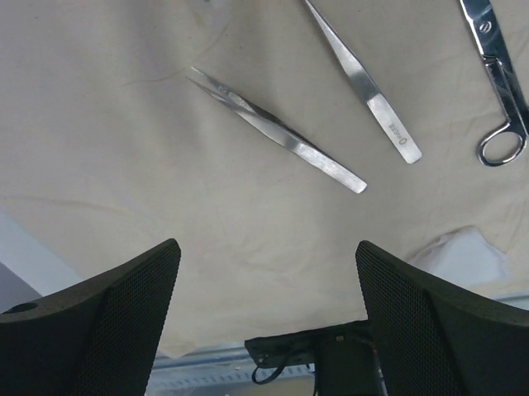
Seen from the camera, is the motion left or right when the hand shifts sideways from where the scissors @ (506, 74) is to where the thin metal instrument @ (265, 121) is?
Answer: left
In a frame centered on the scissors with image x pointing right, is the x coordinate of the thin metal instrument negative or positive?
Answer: negative
